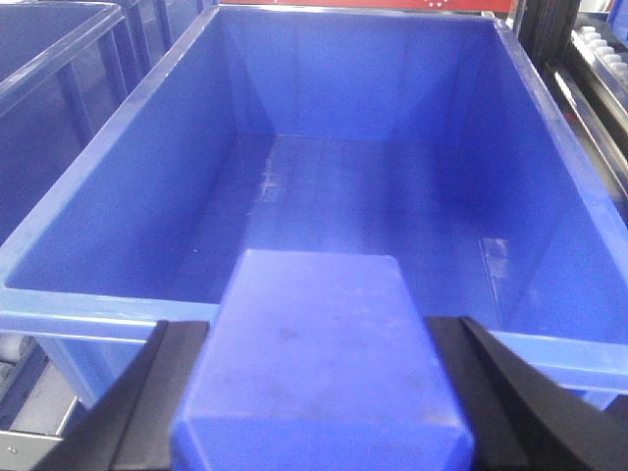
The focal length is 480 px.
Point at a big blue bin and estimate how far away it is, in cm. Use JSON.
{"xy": [406, 136], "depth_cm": 66.7}
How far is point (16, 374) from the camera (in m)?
0.361
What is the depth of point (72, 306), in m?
0.247
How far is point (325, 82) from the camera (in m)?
0.633
